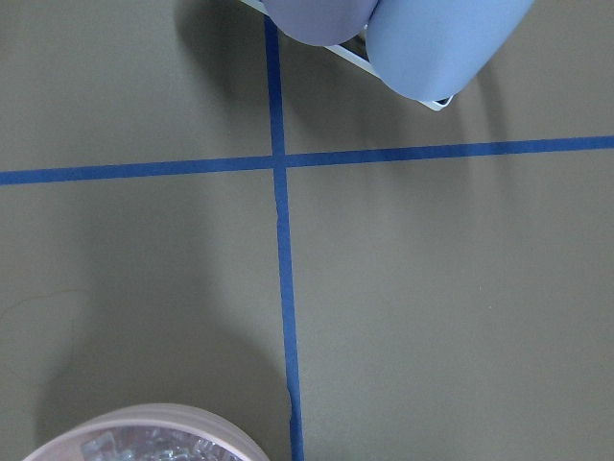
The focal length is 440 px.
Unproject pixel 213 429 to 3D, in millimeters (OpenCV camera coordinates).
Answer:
(-59, 124, 274)

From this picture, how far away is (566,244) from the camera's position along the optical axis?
1.193 ft

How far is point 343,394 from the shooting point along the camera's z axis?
35.9cm

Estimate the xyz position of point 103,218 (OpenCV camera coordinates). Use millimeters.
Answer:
(-159, -8, 344)

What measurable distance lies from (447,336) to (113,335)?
267 millimetres

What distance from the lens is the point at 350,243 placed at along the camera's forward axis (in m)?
0.355

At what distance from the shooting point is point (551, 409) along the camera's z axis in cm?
36.9

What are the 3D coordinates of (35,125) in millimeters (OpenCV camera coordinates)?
(-209, -79, 339)

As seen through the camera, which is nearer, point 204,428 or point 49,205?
point 204,428

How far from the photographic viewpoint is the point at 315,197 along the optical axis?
35.2 centimetres

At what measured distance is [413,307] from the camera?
35.9 cm

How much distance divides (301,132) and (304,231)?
0.079m

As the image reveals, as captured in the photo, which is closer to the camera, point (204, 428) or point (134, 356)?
point (204, 428)

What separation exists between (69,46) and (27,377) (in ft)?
0.849

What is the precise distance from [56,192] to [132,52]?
0.123 metres

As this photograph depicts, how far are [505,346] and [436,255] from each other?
0.095 metres

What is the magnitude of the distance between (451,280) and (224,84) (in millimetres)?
239

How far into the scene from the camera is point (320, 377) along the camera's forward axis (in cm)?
35.8

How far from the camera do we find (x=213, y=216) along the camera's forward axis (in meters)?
0.349

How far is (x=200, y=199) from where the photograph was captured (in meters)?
0.348
